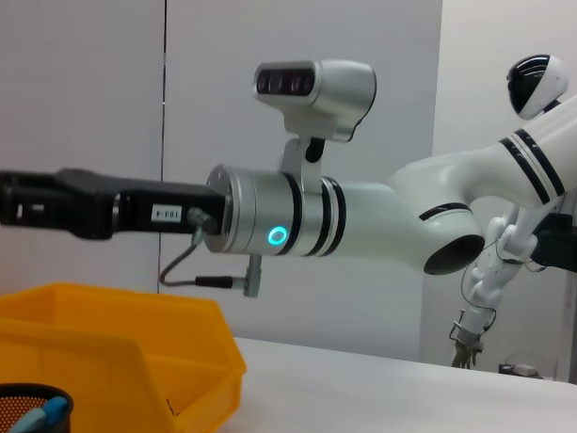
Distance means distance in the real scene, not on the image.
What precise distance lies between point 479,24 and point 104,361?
2.321m

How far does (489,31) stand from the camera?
236.3cm

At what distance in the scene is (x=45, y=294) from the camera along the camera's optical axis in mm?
571

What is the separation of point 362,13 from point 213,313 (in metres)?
0.499

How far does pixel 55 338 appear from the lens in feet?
1.436

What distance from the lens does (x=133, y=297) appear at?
566mm

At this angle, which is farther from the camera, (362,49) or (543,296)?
(543,296)

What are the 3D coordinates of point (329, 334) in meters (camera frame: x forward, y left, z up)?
(0.856, -0.062, -0.176)

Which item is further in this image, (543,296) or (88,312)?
(543,296)

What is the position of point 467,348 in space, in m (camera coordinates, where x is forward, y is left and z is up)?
(2.009, -0.619, -0.459)

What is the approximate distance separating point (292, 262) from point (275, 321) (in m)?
0.095

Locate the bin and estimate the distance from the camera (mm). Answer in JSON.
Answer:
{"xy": [126, 360], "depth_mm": 422}

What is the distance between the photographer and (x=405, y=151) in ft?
2.691

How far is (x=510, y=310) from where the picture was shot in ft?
7.650

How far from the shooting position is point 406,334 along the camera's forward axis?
83.7cm

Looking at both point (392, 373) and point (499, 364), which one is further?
point (499, 364)

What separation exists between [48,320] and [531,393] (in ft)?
1.795

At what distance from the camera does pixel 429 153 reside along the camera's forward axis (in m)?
0.816
